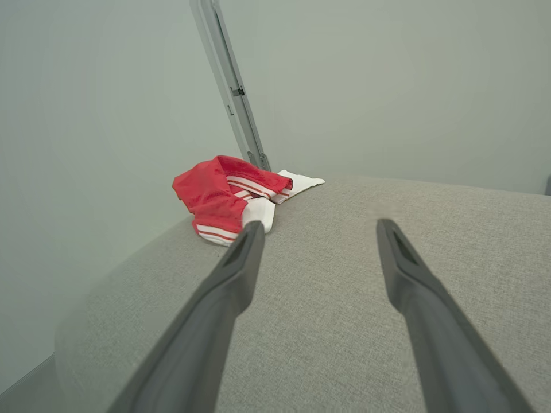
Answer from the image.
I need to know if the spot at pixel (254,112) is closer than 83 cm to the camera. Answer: no
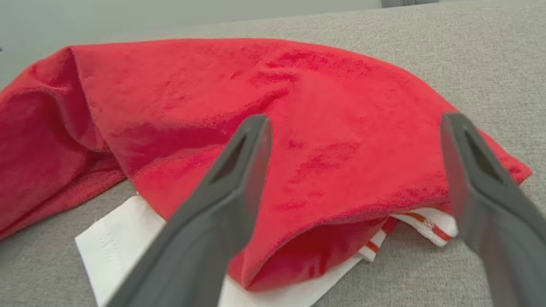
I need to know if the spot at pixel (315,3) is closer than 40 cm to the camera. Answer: no
